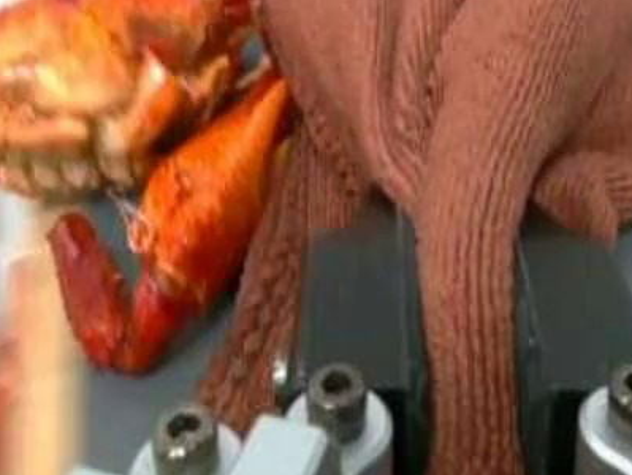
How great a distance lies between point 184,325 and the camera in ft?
0.49

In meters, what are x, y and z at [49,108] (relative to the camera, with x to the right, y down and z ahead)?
(-0.055, -0.020, 0.165)

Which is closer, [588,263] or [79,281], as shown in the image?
[588,263]

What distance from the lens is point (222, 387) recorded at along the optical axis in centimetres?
14.0

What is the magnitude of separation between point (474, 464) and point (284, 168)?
0.243 feet

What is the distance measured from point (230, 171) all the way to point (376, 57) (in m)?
0.04

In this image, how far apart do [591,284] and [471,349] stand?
0.02 metres

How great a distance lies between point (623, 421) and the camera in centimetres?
8.5

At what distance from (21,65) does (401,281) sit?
10.2 centimetres

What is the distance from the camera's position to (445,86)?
0.13 m

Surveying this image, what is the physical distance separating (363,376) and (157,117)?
3.39 inches

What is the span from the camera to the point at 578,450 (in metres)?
0.09

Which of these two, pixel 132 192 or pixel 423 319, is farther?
pixel 132 192

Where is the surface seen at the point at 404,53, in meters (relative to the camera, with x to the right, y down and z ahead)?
(0.016, -0.024, 0.132)

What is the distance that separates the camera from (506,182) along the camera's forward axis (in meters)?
0.11

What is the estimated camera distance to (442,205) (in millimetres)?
113

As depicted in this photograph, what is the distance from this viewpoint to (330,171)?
0.482 feet

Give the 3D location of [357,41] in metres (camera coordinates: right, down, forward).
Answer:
(0.008, -0.026, 0.138)

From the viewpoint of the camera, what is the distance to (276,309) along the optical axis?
14.6 centimetres

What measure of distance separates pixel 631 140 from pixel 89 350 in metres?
0.11
